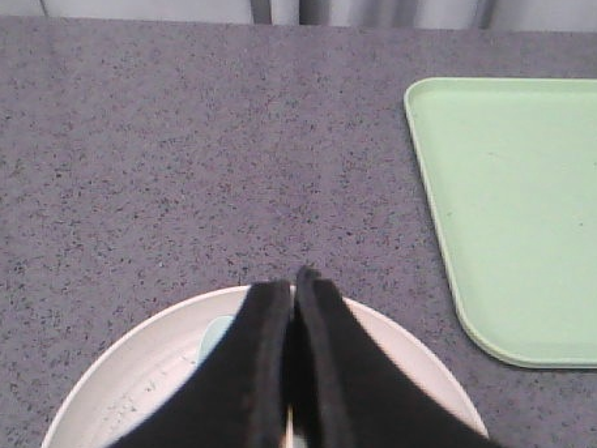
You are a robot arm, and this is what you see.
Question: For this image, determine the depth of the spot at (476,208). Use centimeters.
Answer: 43.5 centimeters or so.

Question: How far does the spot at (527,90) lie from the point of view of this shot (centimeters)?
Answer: The camera is 52.7 centimeters from the spot at (527,90).

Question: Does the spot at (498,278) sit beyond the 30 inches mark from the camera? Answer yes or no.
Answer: no

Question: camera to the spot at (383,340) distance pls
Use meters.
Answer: About 0.338 meters from the camera.

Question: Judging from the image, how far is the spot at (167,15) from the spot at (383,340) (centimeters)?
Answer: I'd say 40.0 centimeters.

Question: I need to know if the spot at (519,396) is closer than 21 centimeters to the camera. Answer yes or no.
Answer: no

